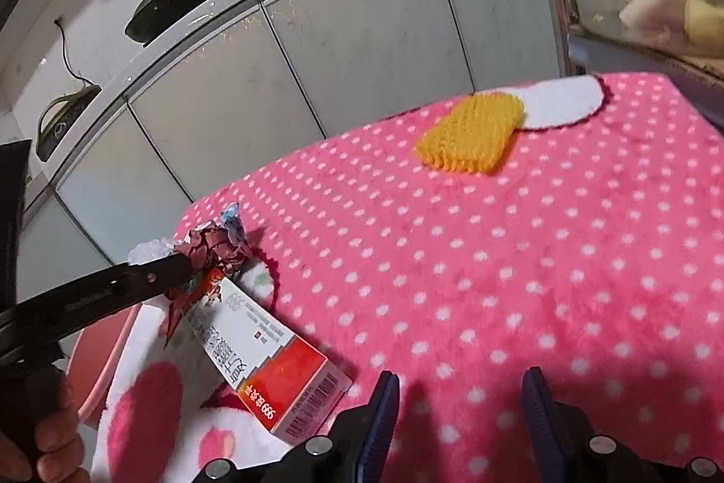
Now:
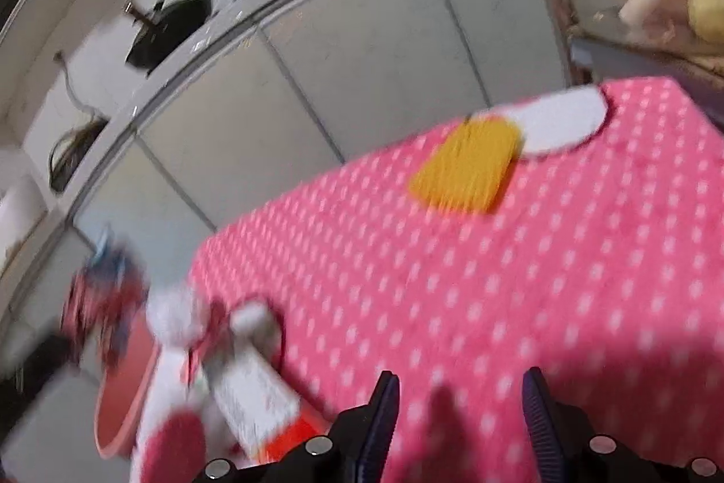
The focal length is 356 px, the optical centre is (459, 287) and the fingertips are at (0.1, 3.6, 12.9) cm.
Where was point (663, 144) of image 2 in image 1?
[656, 126]
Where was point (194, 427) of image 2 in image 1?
[170, 379]
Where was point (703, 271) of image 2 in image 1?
[696, 228]
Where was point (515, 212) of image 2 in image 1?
[517, 174]
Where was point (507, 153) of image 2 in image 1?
[510, 125]
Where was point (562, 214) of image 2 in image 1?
[562, 177]
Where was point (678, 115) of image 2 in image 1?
[670, 104]
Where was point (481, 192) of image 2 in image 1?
[485, 156]
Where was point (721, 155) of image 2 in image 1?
[710, 138]
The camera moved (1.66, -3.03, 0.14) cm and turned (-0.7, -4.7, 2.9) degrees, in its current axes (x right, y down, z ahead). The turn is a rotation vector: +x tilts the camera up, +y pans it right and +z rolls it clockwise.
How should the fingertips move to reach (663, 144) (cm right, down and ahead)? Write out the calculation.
Same point in image 1: (656, 126)
Lens distortion: too large to triangulate
Estimated depth ~ 19.3 cm
Right of the camera ~ 13.5 cm
Down from the camera ~ -9.5 cm
From the fingertips = (right, down, depth) - fingertips = (13.5, -9.5, 19.3) - (0.1, 3.6, 12.9) = (13.4, -13.1, 6.4) cm
Between the fingers? no
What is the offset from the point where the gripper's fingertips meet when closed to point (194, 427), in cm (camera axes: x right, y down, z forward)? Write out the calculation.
Same point in image 1: (170, 379)
Lens distortion: too large to triangulate
Estimated depth ~ 19.2 cm
Right of the camera ~ -19.6 cm
Down from the camera ~ 10.3 cm
From the fingertips = (right, down, depth) - fingertips = (-19.6, 10.3, 19.2) - (0.1, 3.6, 12.9) = (-19.7, 6.7, 6.3) cm
Between the fingers? no
